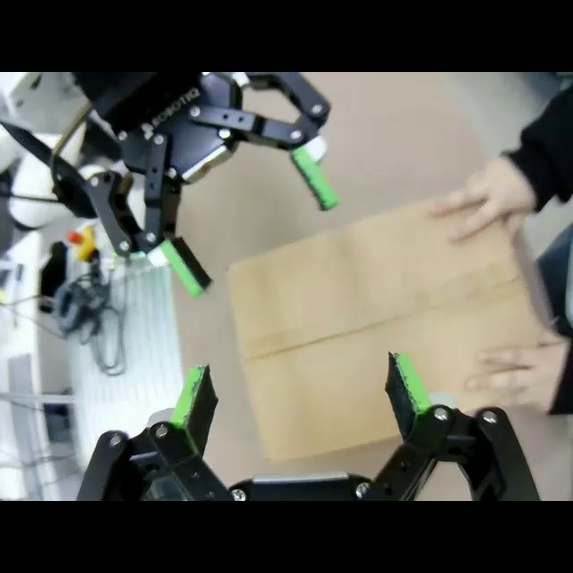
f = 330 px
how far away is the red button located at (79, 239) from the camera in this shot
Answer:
83.0 cm.
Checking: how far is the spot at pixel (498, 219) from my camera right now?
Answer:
32.7 cm.
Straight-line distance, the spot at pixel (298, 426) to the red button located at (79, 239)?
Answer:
86.6 cm.
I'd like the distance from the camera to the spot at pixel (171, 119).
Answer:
15.3 cm.
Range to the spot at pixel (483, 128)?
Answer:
123.6 cm.
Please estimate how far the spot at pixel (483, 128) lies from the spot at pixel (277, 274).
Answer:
148.1 cm.
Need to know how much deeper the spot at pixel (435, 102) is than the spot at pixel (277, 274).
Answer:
13.1 cm.
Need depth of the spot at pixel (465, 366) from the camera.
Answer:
30.8 cm.
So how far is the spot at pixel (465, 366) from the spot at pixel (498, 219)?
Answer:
17.9 cm.
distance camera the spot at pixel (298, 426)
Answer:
34.6 cm.
